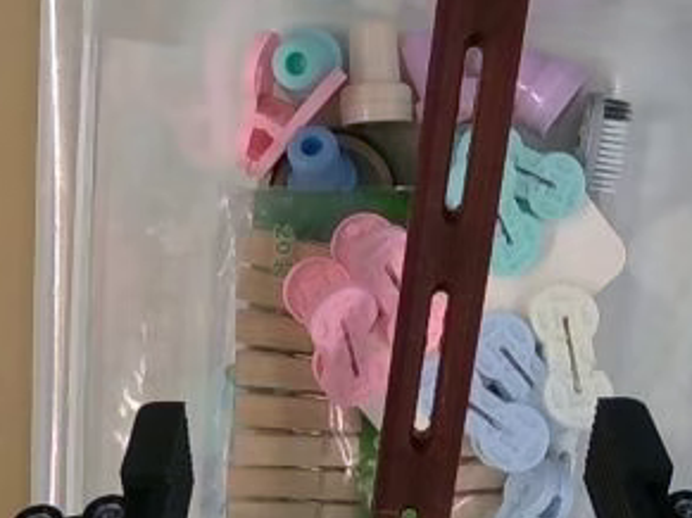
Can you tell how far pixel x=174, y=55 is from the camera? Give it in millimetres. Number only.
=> 366
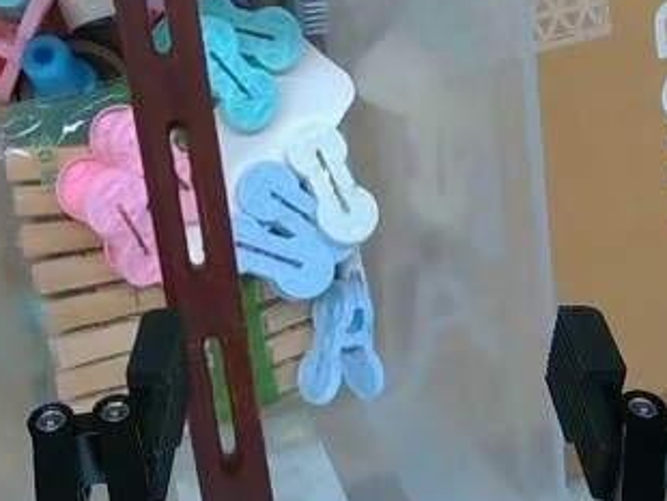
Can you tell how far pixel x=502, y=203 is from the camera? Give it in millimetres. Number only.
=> 236
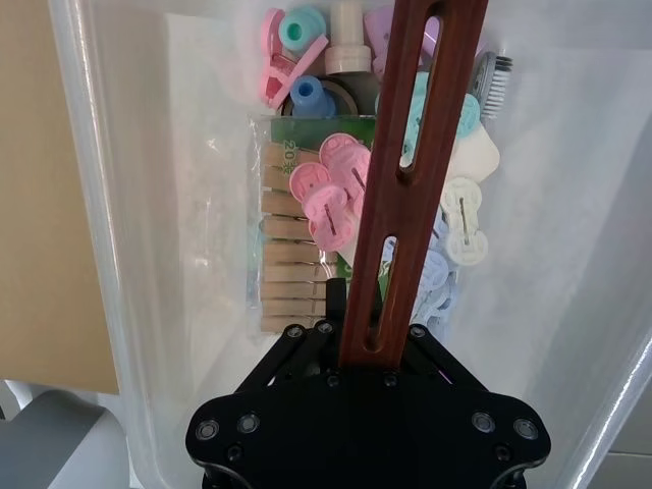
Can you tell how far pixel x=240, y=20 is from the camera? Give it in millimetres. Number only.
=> 234
